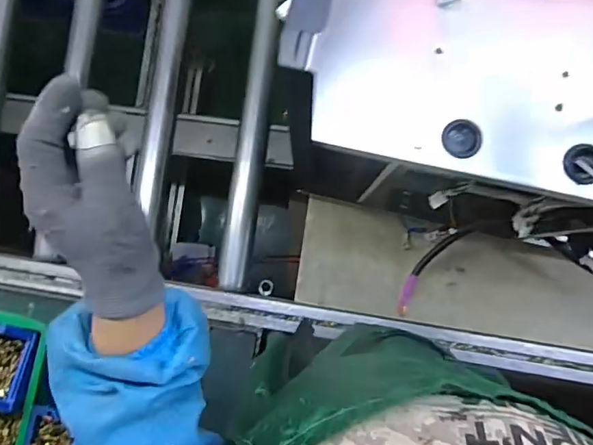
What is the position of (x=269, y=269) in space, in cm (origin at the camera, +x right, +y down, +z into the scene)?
(-6.6, 10.9, 110.3)

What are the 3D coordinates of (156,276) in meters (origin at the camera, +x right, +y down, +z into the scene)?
(-0.095, 0.037, 0.318)

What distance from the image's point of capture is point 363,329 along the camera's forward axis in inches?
21.97

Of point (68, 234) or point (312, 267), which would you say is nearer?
point (68, 234)

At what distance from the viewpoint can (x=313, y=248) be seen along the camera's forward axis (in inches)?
27.46

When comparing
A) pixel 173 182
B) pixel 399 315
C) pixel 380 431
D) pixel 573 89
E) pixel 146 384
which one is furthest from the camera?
pixel 173 182

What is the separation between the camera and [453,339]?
693mm

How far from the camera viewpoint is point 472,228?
68.3 cm

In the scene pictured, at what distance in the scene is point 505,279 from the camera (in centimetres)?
69.5

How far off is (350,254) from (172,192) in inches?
30.83

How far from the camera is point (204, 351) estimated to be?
0.350 meters

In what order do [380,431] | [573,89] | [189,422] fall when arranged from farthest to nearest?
[573,89], [189,422], [380,431]

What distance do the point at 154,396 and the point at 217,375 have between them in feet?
1.229

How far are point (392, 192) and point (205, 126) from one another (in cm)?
43.9

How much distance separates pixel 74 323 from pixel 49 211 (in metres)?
0.104

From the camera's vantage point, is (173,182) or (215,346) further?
(173,182)

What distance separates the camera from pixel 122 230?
0.284m

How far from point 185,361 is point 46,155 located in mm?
160

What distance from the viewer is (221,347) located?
2.254ft

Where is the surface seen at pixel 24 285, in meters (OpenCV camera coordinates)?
(-0.419, 0.098, 0.707)

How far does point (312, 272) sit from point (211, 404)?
0.234m

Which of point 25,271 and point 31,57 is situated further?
point 31,57

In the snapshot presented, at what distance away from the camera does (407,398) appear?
0.939ft
